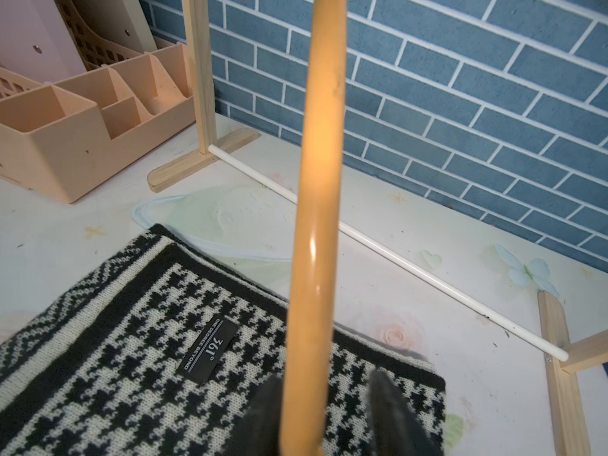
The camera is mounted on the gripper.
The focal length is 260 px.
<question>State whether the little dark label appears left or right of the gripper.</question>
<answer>left</answer>
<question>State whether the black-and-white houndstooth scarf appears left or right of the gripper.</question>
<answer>left</answer>
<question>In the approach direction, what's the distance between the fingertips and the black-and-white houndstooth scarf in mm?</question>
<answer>67</answer>
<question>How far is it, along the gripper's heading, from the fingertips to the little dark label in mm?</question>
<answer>97</answer>
